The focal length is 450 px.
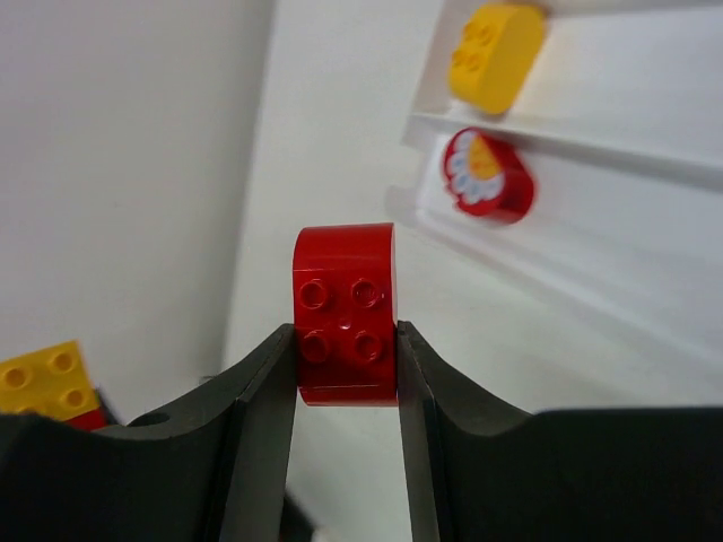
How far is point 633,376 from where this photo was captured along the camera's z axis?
225mm

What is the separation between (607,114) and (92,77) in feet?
2.110

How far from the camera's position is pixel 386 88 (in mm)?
415

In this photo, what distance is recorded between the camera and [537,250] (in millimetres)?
272

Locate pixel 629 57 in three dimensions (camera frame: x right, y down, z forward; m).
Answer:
(0.141, -0.115, 0.234)

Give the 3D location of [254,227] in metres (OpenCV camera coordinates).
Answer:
(-0.159, -0.068, 0.651)

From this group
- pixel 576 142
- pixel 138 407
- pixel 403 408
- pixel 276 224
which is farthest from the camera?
pixel 138 407

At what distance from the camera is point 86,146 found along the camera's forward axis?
610 mm

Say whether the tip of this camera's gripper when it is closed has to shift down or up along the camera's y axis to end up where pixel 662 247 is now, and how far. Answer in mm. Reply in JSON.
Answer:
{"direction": "up", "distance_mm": 32}

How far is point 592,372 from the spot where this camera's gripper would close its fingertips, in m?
0.164

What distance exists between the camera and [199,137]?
0.697 m

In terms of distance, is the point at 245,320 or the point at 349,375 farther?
the point at 245,320

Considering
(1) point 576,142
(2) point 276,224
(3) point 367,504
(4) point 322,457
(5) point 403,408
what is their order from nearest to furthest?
(5) point 403,408
(1) point 576,142
(3) point 367,504
(4) point 322,457
(2) point 276,224

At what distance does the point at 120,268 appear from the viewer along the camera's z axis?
2.184 feet

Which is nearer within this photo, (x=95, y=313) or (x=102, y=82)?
(x=102, y=82)

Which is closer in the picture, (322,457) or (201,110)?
(322,457)

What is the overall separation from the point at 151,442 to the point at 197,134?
0.730 metres

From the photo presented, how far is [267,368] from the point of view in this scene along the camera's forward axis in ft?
0.331

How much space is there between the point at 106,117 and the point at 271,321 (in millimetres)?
371

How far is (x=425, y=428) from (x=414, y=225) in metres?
0.301

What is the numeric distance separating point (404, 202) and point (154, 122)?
19.19 inches

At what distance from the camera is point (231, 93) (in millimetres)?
713

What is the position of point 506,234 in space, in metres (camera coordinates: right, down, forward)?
(0.093, -0.026, 0.291)

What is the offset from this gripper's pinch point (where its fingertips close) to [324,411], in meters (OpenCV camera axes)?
(-0.035, 0.122, 0.310)

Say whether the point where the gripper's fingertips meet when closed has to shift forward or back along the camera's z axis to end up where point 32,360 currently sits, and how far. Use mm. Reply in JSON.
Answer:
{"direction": "forward", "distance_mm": 21}

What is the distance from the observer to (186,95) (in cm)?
67.5
